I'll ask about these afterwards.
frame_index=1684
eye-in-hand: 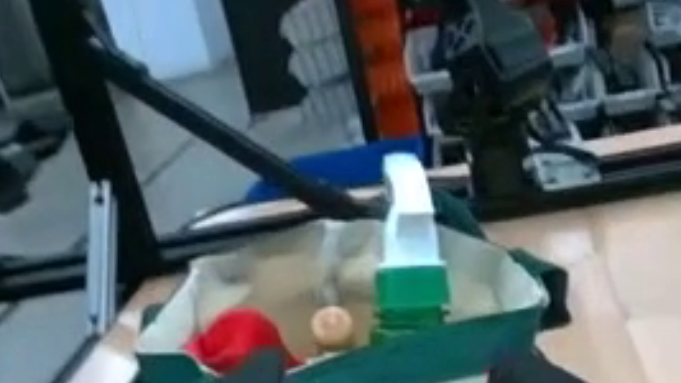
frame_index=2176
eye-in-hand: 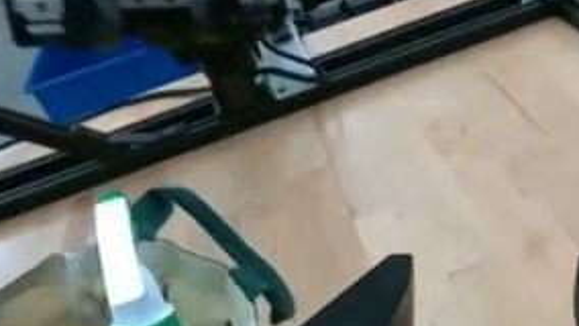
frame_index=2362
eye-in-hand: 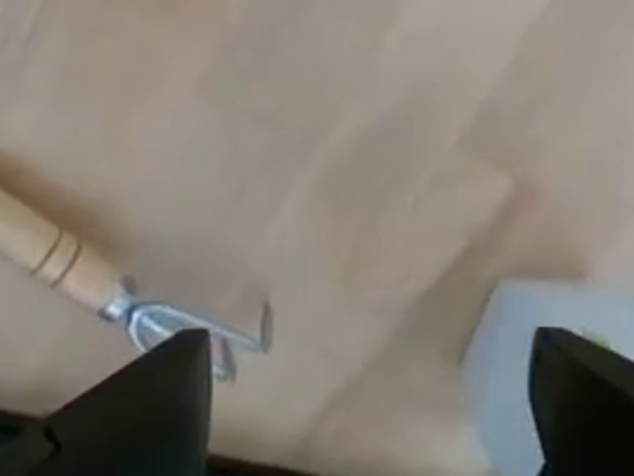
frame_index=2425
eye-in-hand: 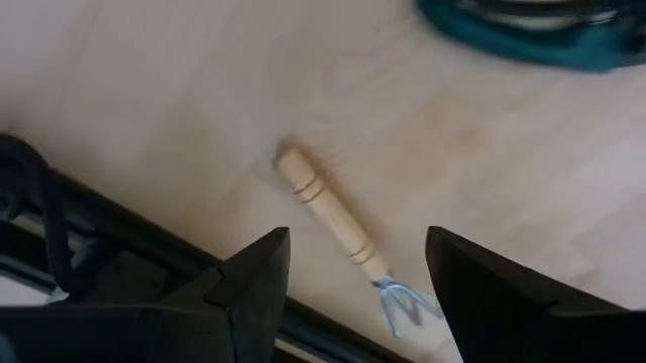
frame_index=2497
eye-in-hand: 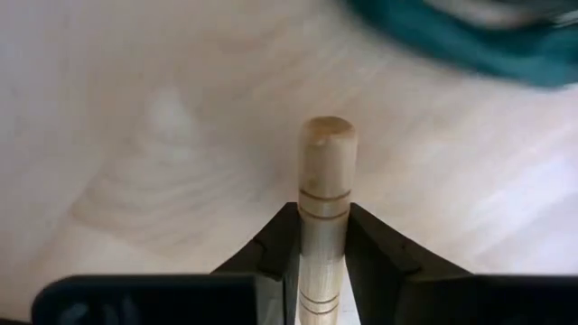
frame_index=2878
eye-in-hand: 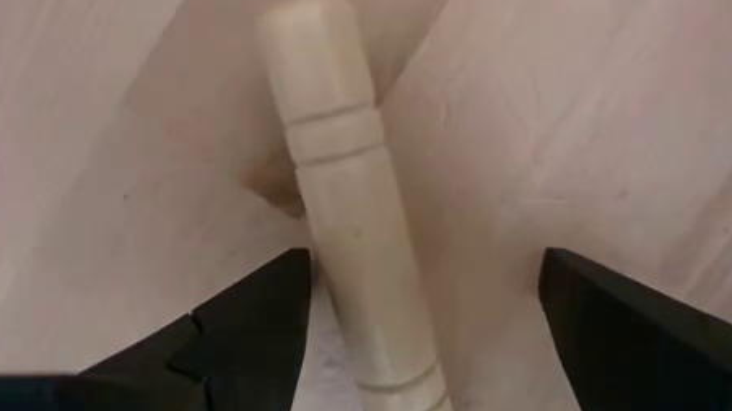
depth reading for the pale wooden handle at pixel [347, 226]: 98 millimetres
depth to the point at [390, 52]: 110 millimetres
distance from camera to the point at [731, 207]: 106 millimetres
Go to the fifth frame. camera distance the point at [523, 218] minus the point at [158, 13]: 95 millimetres
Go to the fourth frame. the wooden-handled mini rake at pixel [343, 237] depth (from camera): 200 millimetres
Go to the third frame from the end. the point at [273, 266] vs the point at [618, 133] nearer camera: the point at [273, 266]
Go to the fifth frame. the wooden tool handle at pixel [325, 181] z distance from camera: 83 millimetres
